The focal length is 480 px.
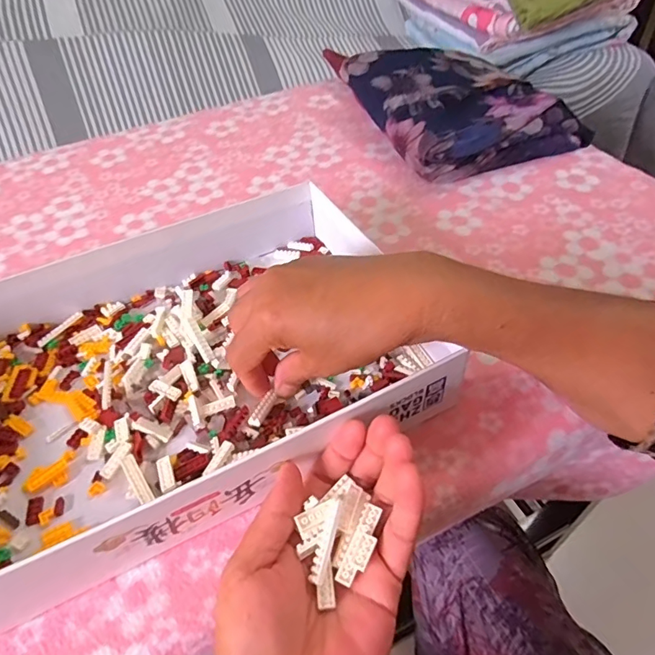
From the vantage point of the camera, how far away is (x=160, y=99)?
105.6cm

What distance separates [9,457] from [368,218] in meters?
0.361

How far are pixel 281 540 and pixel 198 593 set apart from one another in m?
0.063

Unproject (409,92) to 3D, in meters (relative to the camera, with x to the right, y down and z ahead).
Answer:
(0.097, -0.277, 0.562)

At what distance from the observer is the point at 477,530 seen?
49.3cm

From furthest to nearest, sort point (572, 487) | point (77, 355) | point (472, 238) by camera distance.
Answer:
1. point (572, 487)
2. point (472, 238)
3. point (77, 355)

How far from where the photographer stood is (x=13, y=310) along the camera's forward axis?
0.378 metres

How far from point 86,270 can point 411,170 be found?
0.347 m

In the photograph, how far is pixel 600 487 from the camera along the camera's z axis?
2.074 feet

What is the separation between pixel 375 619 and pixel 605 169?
499 millimetres

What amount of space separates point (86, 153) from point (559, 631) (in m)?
0.741

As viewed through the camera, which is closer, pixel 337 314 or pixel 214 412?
pixel 337 314

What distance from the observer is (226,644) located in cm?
20.7

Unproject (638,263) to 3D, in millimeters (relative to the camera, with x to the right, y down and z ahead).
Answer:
(269, -55, 413)

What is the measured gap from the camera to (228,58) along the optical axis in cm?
108.6

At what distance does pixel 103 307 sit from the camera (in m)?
0.404

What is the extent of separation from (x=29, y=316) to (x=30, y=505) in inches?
6.32

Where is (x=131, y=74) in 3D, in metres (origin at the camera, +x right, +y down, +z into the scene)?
(-0.426, -0.550, 1.038)

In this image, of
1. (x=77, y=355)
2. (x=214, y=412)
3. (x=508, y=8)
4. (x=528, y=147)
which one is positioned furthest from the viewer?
(x=508, y=8)

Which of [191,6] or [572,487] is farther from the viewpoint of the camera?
[191,6]

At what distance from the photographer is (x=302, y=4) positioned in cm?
122.8

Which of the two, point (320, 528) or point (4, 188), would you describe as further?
point (4, 188)

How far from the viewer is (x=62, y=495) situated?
0.973ft
